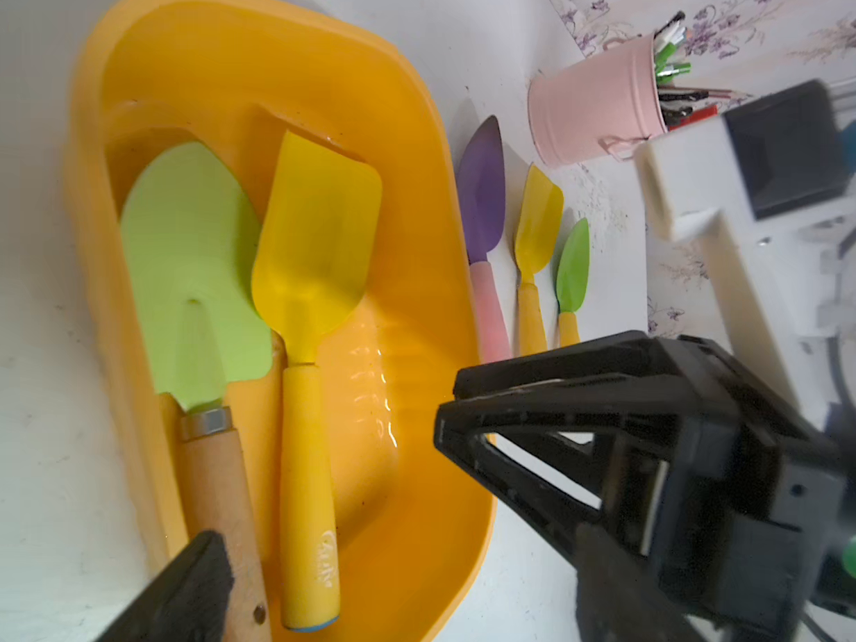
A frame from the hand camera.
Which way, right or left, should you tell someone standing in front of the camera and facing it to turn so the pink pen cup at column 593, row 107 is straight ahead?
left
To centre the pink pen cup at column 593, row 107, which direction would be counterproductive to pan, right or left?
left
